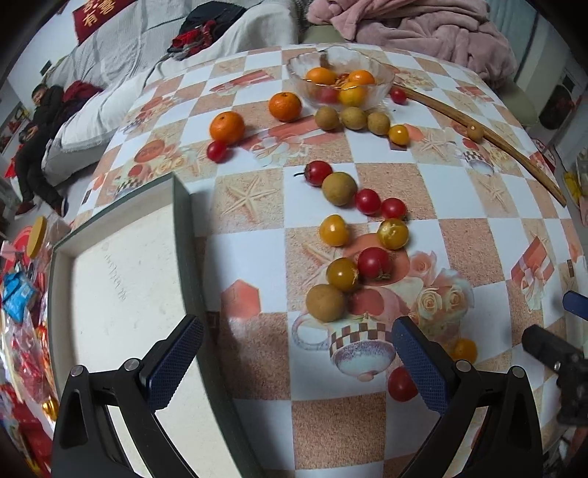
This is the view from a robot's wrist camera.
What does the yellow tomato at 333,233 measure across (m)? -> 0.020m
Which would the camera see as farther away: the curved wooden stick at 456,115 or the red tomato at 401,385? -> the curved wooden stick
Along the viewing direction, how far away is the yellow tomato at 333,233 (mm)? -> 153mm
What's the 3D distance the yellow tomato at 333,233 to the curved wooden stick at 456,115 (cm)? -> 26.3cm
